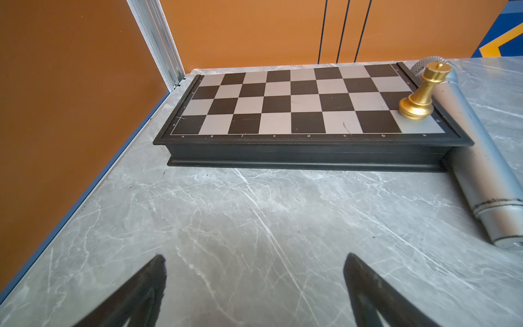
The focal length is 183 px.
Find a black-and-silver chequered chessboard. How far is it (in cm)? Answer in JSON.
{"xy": [282, 98], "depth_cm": 24.0}
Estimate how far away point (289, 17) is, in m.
0.35
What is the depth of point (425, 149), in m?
0.17
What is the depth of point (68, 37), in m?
0.25
